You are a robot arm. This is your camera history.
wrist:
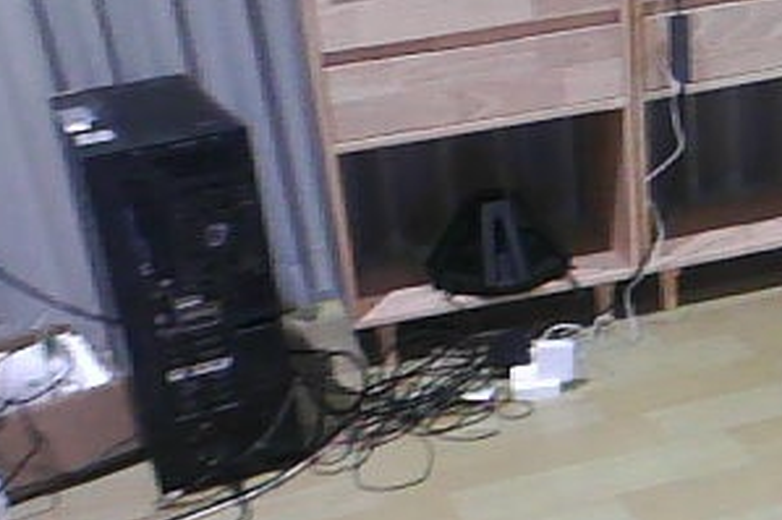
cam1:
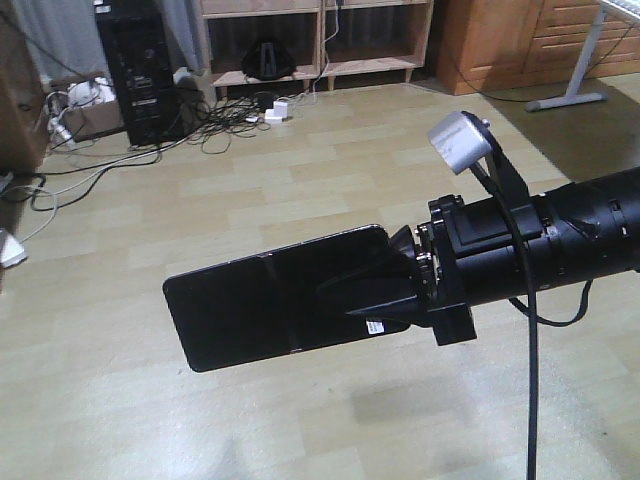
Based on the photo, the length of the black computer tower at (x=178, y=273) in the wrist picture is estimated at 0.70 m.
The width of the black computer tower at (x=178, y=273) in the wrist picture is 0.25 m.
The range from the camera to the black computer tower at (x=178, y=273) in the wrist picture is 2.00 m.
